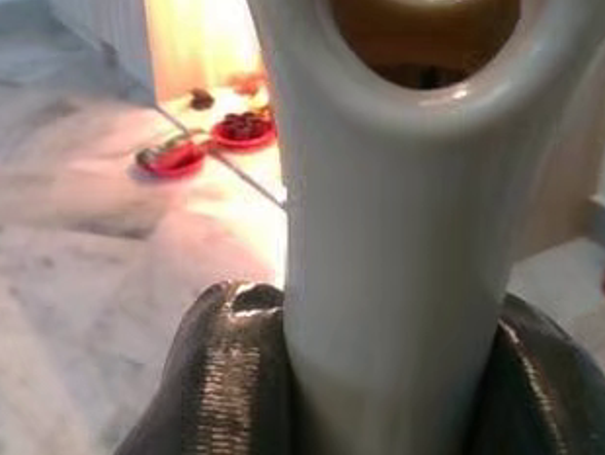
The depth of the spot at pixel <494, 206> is 6.4 centimetres.
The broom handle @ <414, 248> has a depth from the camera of 6.4 centimetres.
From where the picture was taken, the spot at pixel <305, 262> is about 7.1 centimetres away.
